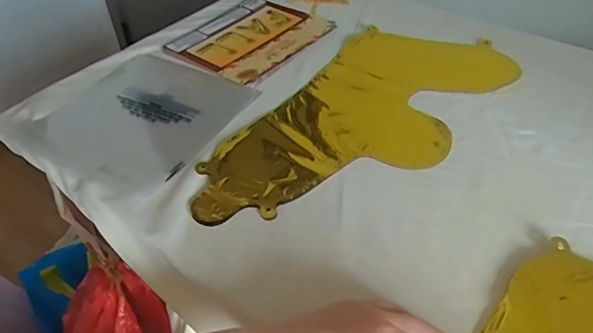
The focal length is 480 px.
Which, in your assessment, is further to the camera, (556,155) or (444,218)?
(556,155)

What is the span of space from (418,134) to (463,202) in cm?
9.9

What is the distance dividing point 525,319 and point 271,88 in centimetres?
38.2

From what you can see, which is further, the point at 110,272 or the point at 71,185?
the point at 110,272

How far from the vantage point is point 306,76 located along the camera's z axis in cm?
61.9

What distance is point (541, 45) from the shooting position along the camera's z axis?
2.164 ft

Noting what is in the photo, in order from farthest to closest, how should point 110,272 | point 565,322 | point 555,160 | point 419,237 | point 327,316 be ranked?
point 110,272 → point 555,160 → point 419,237 → point 565,322 → point 327,316

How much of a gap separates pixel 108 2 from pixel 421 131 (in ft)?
5.721

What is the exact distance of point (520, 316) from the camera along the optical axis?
36.2 cm

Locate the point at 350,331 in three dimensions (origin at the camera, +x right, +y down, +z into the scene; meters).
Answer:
(0.035, 0.105, 0.305)

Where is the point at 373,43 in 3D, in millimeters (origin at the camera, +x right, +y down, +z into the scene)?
(106, -169, 652)

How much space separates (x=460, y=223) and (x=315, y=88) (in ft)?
0.844

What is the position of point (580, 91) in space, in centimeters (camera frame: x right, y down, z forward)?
(33.6, -8.9, 56.7)

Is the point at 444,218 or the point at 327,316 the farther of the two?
the point at 444,218

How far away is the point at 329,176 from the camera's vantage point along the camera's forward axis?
48.1cm

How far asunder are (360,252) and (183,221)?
0.537 ft

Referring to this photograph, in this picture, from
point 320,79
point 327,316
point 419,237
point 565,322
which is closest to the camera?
point 327,316

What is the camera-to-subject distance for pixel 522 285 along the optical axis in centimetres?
37.8

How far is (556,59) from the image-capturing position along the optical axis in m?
0.623

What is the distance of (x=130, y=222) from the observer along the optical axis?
454mm

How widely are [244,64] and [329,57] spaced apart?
0.115 m

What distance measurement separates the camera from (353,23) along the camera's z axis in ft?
2.326

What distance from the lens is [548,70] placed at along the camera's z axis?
60.3 centimetres
